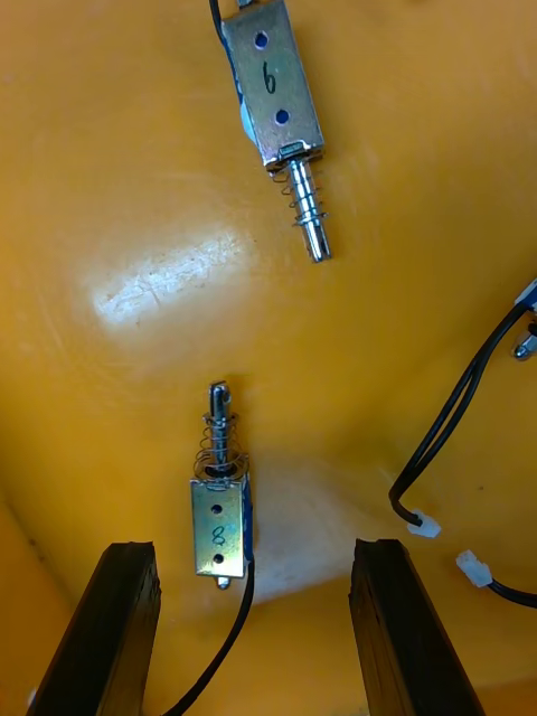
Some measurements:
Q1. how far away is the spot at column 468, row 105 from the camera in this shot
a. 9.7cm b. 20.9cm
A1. a

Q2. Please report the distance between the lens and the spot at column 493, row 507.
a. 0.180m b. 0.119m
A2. b

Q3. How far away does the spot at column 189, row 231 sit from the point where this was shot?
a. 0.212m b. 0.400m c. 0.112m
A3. c

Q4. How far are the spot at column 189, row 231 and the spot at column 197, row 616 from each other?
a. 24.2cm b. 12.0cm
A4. b

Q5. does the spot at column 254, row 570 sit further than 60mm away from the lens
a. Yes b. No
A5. a

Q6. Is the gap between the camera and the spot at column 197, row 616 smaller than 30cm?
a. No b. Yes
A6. b

